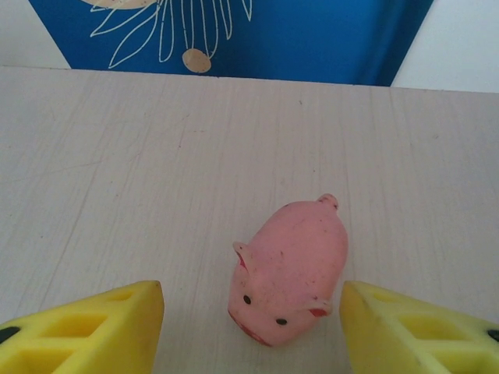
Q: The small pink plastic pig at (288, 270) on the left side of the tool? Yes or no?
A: No
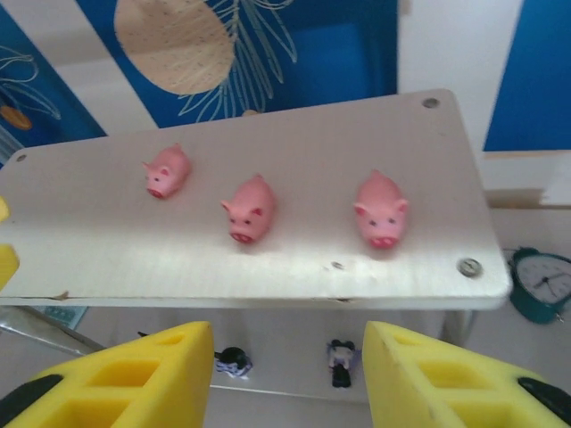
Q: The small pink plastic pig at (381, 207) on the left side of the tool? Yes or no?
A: No
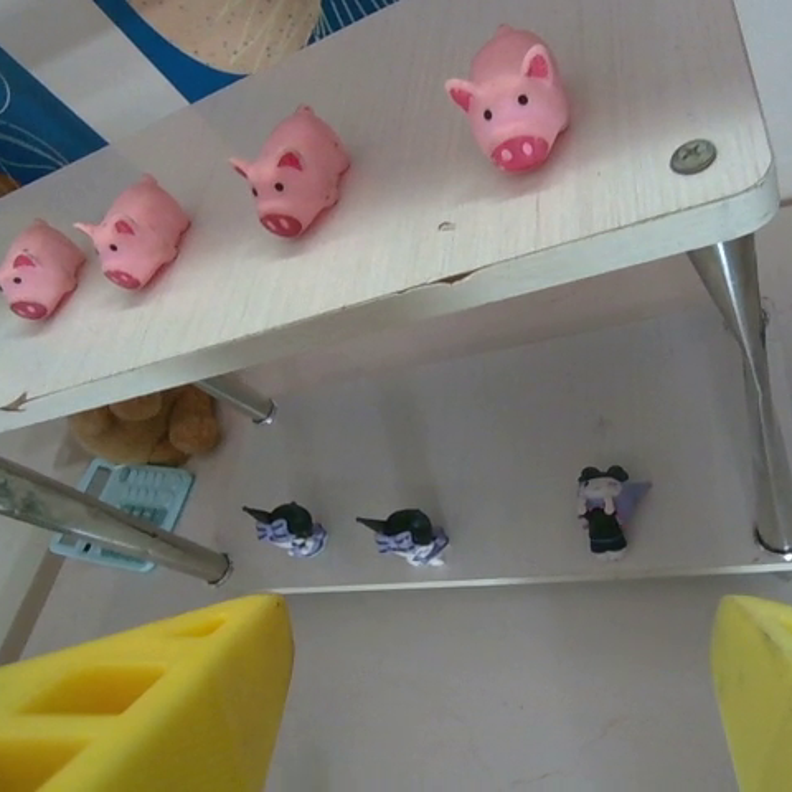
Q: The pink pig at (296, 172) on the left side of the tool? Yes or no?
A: Yes
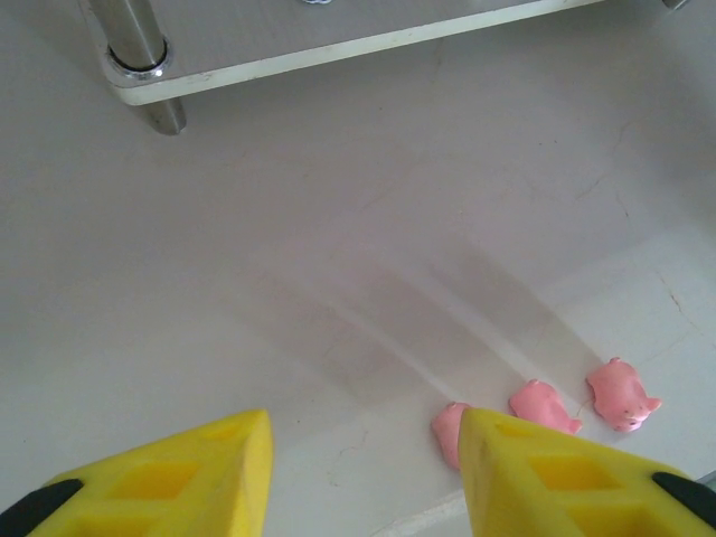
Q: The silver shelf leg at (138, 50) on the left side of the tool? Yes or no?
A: Yes
